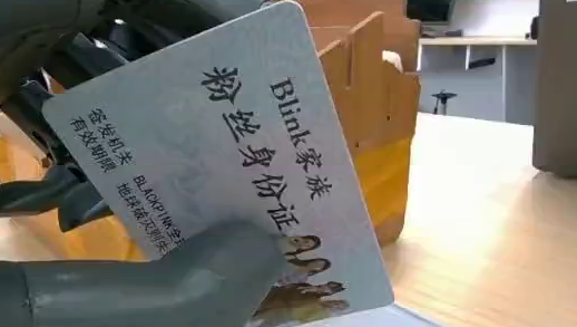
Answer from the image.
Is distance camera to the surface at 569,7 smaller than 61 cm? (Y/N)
Y.

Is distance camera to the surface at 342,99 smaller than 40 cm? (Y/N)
Y.

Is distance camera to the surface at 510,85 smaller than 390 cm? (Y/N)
Y.

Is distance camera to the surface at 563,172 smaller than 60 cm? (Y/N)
Y.

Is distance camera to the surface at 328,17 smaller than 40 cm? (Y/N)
Y.

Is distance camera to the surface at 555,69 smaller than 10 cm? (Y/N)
N.

